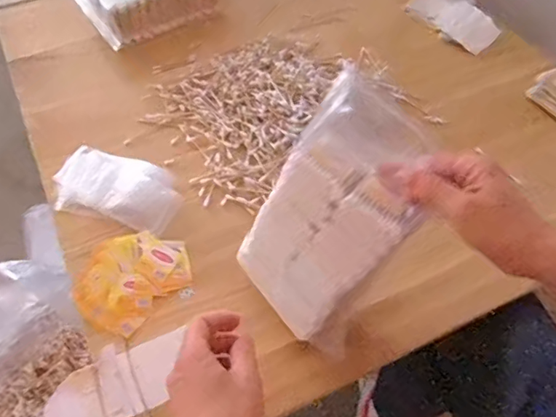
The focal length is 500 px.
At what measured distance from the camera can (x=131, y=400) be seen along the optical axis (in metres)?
0.493

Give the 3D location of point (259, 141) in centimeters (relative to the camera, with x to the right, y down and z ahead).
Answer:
(-2.4, -8.6, 64.5)

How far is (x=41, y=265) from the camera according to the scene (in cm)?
85.0

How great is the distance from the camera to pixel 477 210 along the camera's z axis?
378 millimetres

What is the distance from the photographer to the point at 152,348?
1.709ft

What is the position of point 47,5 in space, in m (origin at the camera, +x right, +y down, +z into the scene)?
(-0.395, -0.349, 0.817)

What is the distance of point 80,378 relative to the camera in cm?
48.8

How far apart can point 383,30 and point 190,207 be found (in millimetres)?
413

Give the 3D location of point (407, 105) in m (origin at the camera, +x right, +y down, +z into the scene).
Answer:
(0.177, -0.143, 0.710)

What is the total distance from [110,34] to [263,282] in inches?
17.24

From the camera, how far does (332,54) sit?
0.761 metres

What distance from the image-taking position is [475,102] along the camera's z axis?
0.730m

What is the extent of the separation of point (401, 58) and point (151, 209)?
1.443 ft

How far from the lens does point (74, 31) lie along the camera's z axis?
764mm

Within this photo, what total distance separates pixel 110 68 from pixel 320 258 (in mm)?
470

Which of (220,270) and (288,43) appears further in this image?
(288,43)

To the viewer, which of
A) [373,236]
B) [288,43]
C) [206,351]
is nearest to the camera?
[206,351]

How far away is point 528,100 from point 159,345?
0.561 meters

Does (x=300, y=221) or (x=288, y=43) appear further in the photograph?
(x=288, y=43)

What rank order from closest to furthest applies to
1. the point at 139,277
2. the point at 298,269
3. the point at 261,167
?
the point at 298,269
the point at 139,277
the point at 261,167

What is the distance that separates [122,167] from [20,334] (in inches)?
18.05

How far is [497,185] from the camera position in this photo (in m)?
0.383

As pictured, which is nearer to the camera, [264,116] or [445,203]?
[445,203]
